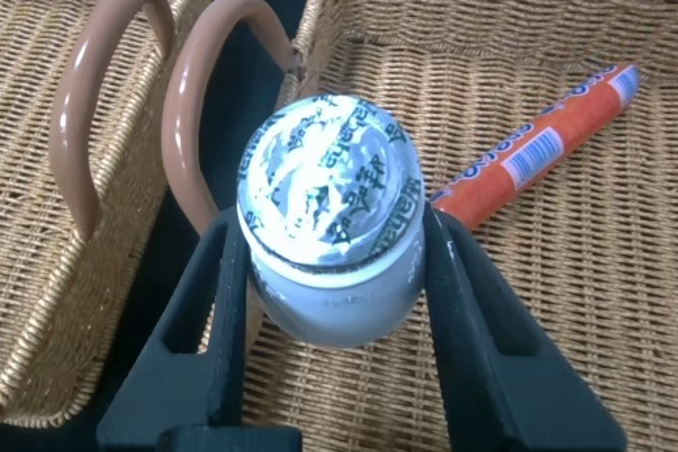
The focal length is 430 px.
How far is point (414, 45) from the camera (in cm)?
30.6
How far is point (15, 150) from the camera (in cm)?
28.4
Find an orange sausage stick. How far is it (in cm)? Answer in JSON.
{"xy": [541, 131], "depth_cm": 24.4}
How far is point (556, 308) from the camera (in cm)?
23.3
